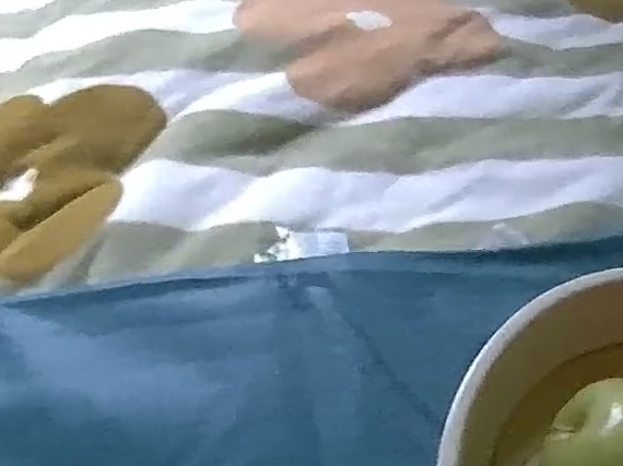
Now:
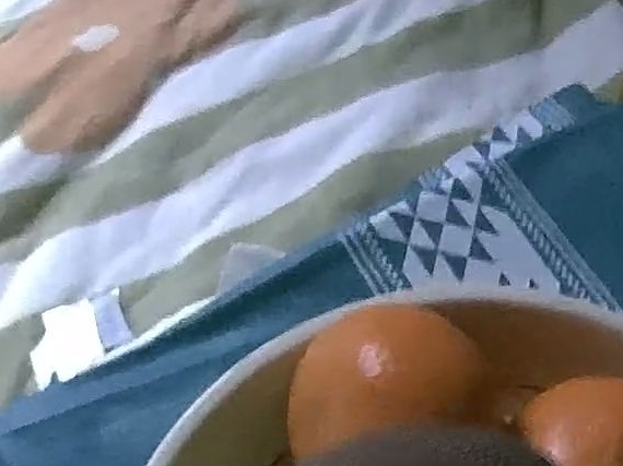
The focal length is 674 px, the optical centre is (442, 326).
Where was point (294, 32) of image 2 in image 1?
[542, 82]
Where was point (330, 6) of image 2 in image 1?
[576, 71]
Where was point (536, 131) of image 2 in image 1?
out of view
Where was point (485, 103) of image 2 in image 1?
out of view
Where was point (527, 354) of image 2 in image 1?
out of view
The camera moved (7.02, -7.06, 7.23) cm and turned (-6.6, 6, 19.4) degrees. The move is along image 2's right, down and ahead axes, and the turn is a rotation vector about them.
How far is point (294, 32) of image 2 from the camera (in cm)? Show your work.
In image 1: (542, 82)
Lens distortion: too large to triangulate
Estimated depth ≈ 57.0 cm
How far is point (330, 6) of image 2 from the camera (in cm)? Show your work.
In image 1: (576, 71)
Lens distortion: too large to triangulate
Estimated depth ≈ 58.6 cm
